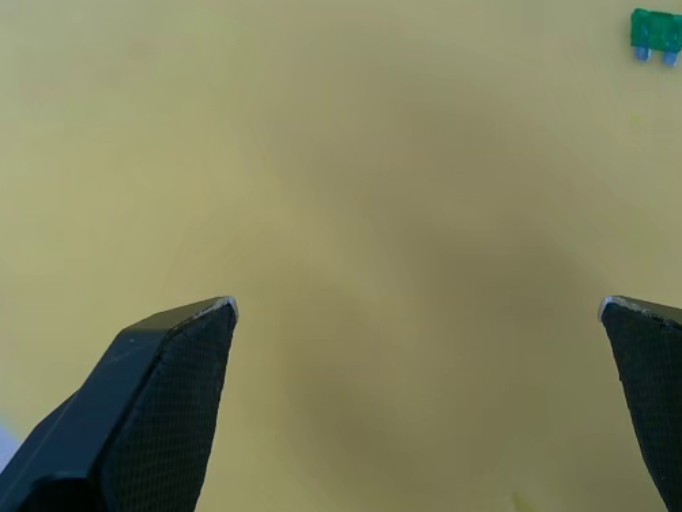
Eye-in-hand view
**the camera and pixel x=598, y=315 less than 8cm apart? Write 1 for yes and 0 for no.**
0

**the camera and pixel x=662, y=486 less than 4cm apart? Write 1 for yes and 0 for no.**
0

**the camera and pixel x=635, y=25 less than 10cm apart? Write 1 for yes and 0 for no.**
0

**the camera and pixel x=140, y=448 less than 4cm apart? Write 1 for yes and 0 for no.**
0

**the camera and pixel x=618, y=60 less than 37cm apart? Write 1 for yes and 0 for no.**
1

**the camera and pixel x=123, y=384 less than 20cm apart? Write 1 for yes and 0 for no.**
1

